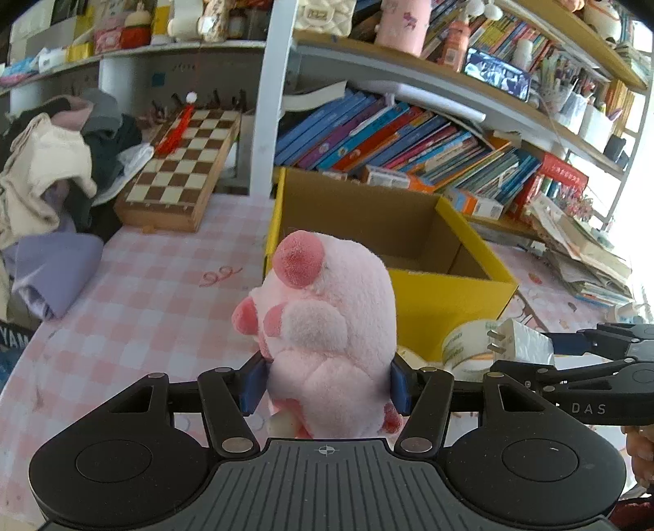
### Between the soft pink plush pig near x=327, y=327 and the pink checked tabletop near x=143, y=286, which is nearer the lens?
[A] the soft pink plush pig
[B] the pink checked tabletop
A

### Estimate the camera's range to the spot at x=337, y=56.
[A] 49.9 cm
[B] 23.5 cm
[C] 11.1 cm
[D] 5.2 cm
A

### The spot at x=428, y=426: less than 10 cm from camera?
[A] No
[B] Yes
B

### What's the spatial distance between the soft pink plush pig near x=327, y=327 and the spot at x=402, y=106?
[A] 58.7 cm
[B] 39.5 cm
A

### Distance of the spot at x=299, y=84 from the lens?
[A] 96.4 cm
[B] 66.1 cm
B

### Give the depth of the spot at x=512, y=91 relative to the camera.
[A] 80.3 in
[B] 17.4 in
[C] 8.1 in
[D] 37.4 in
B

